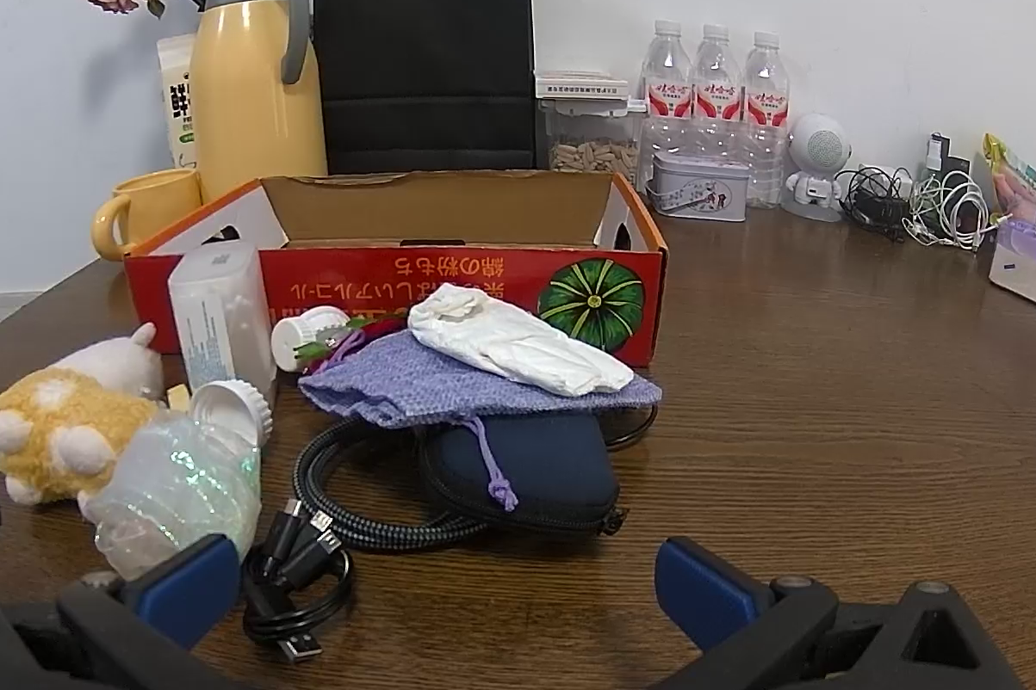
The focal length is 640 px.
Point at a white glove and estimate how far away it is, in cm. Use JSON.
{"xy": [518, 350], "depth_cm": 25.7}
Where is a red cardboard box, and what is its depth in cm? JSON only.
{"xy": [397, 277], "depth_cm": 34.6}
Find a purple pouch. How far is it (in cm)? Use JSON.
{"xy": [449, 385], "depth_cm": 23.3}
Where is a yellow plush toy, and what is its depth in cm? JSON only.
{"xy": [61, 428], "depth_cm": 23.8}
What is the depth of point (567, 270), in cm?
33.3
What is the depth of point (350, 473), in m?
0.28
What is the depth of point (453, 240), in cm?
56.3
